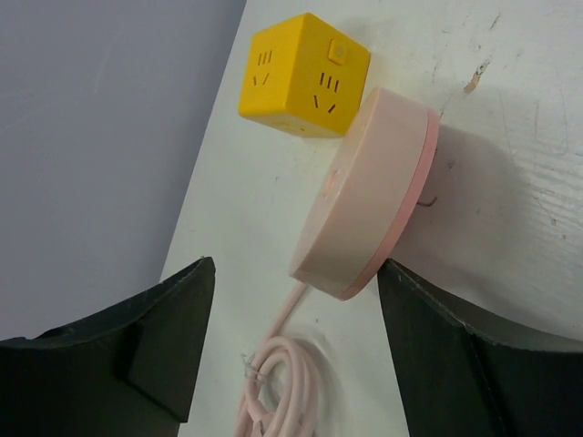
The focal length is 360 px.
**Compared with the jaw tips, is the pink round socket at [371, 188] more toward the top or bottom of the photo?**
top

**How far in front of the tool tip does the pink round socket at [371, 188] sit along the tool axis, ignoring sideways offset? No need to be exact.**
0.01 m

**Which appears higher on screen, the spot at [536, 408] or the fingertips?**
the fingertips

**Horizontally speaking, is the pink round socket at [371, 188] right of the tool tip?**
yes

